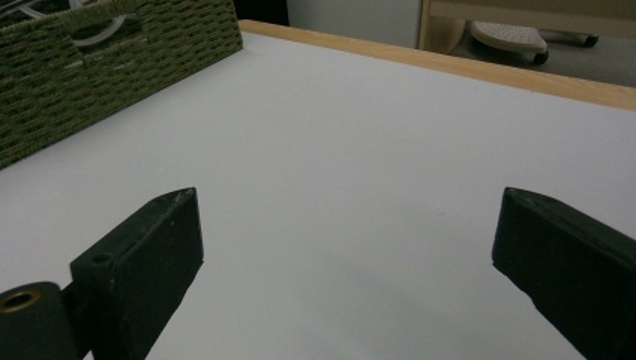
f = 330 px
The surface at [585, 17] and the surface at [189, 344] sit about 143 cm from each other.
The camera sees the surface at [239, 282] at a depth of 23 cm.
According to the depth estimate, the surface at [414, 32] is 140 cm from the camera.
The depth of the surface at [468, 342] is 18 cm.
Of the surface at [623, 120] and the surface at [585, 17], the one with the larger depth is the surface at [585, 17].
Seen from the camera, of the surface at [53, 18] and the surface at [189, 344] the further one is the surface at [53, 18].
